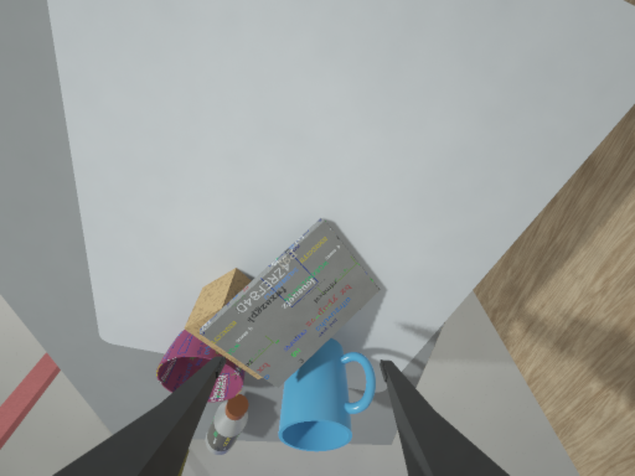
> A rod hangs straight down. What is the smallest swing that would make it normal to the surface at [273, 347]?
27 deg
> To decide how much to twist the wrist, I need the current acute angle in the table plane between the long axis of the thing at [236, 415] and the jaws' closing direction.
68 deg
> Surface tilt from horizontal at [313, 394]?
89 deg
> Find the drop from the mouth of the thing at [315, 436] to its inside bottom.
9.2cm
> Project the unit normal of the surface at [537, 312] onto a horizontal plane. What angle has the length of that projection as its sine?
90 deg
